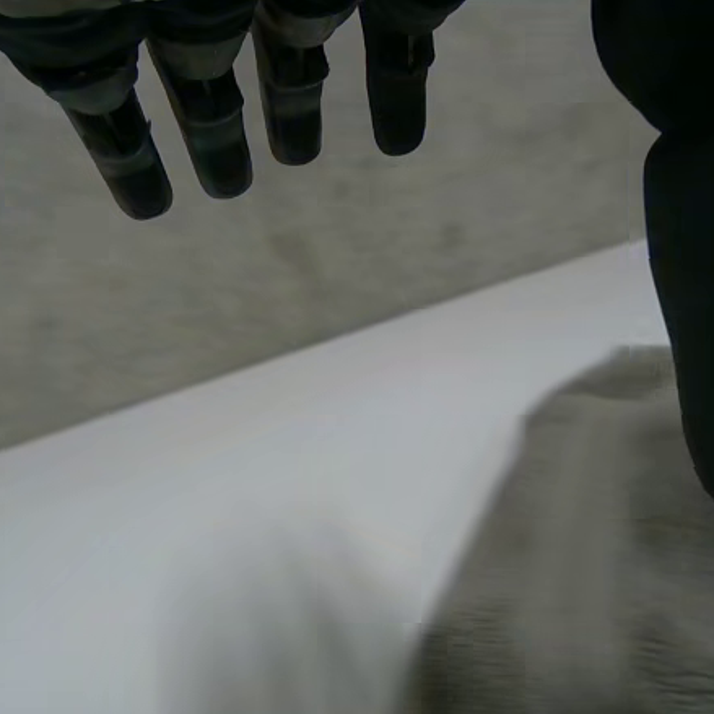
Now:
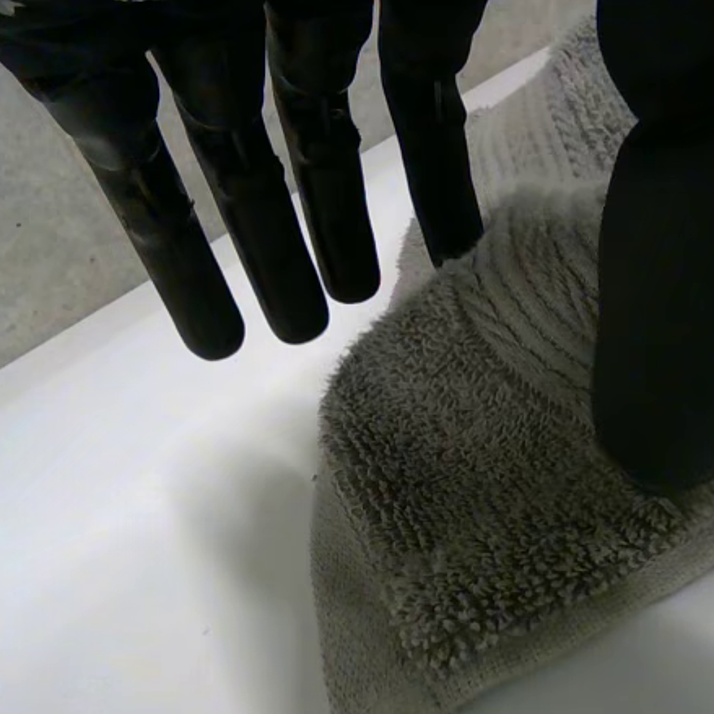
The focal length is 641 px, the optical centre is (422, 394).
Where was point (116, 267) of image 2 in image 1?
[253, 343]
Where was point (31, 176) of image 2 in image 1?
[212, 260]
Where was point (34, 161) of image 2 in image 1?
[218, 249]
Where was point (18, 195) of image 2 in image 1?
[198, 273]
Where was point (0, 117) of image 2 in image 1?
[204, 212]
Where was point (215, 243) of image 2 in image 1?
[337, 340]
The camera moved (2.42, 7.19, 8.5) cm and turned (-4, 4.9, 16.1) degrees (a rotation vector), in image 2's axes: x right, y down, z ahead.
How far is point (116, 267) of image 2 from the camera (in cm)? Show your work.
Same point in image 1: (253, 343)
Lens distortion: small
With the camera's turn undone = (253, 343) rotated by (4, -4.9, -16.1) degrees = (178, 355)
Parallax in y = 355 - 267 = 88 px
Pixels from centre = 355 - 394 = -39 px
Depth = (focal length * move down - pixels from centre * move ahead) / parallax = (641 * 7.19 - (-39) * 8.5) / 88 = (4608.79 - (-331.5)) / 88 = 4940.29 / 88 = 56.1 cm
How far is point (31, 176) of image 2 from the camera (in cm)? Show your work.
Same point in image 1: (212, 260)
Lens distortion: small
With the camera's turn undone = (212, 260) rotated by (4, -4.9, -16.1) degrees = (109, 283)
Parallax in y = 283 - 176 = 107 px
Pixels from centre = 283 - 394 = -111 px
Depth = (focal length * move down - pixels from centre * move ahead) / parallax = (641 * 7.19 - (-111) * 8.5) / 107 = (4608.79 - (-943.5)) / 107 = 5552.29 / 107 = 51.9 cm
